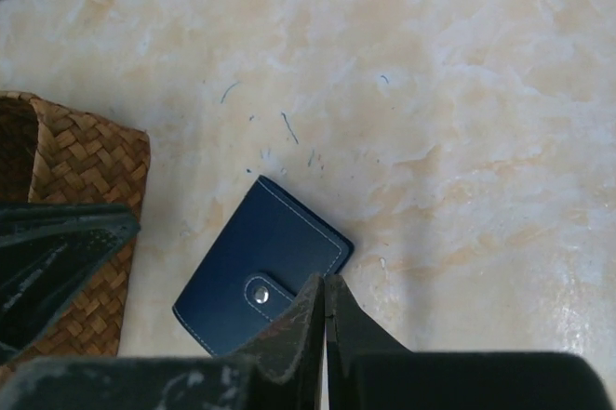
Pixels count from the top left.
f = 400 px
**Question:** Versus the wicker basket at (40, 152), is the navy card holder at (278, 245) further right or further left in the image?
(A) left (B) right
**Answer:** B

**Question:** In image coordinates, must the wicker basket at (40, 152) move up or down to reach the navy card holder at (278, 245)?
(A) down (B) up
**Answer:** A

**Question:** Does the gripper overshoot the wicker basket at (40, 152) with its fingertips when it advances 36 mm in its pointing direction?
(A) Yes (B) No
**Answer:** B

